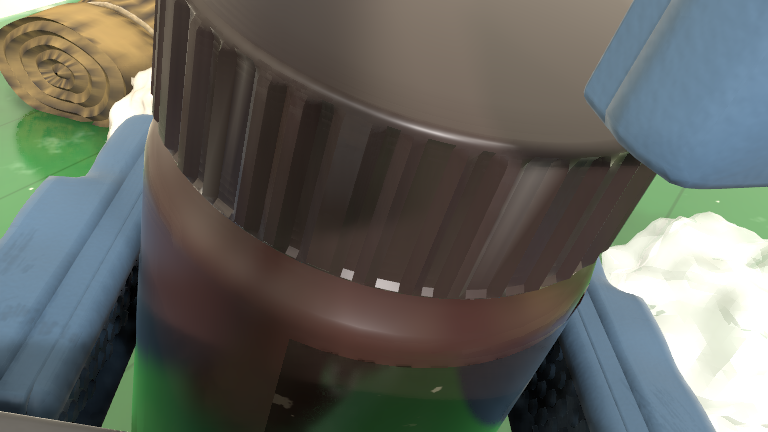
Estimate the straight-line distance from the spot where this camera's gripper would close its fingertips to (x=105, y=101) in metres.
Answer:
0.198

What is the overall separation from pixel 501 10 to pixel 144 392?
82mm

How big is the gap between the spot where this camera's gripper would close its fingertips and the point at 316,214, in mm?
78

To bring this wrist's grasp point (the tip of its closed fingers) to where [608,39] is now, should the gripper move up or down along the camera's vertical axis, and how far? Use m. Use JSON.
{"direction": "up", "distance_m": 0.023}

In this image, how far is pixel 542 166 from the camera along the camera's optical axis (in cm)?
7.1

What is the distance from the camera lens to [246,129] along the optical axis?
2.95 inches

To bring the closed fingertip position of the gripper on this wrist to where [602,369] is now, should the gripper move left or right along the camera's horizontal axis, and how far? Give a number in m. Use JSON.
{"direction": "right", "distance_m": 0.039}

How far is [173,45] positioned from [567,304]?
5.9cm

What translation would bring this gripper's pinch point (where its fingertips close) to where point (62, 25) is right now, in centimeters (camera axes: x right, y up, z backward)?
(-12.4, 7.9, -14.8)

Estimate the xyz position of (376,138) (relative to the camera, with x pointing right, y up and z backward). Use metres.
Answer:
(-0.001, 0.007, -0.068)

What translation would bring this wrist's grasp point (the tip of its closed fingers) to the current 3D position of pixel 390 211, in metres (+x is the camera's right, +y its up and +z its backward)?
(0.008, 0.001, 0.081)

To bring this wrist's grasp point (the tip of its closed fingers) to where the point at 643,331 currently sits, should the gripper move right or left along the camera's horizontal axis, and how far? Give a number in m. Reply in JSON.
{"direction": "right", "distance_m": 0.049}

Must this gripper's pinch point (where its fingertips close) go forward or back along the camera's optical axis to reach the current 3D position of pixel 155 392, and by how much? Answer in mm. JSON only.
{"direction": "back", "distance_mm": 38}

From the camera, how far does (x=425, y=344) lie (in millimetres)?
87

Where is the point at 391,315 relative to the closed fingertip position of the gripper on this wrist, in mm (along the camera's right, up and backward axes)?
(8, -11, 68)

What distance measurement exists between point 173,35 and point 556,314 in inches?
2.28

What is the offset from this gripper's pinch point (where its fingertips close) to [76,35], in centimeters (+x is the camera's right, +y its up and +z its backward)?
(-11.8, 7.4, -14.7)

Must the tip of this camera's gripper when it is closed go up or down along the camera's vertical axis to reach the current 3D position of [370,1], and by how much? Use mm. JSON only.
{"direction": "up", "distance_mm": 25}

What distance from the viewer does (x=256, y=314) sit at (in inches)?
3.43

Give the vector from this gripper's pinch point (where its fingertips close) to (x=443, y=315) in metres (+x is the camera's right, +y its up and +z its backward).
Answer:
(0.015, -0.011, 0.067)
